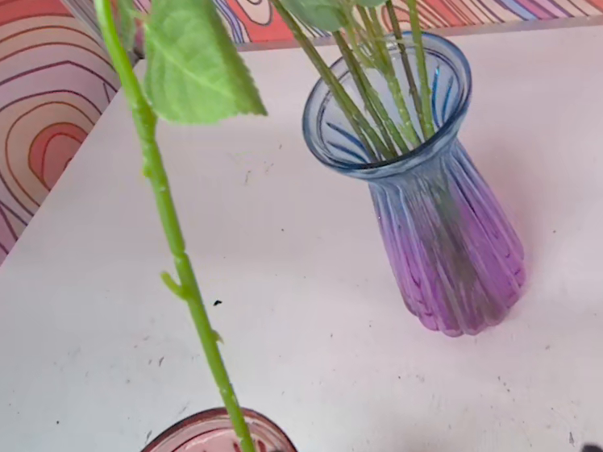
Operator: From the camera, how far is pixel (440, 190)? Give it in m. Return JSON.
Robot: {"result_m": 0.320}
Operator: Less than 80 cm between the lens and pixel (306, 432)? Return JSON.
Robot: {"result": true}
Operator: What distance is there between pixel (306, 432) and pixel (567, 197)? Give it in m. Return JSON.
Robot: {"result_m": 0.289}
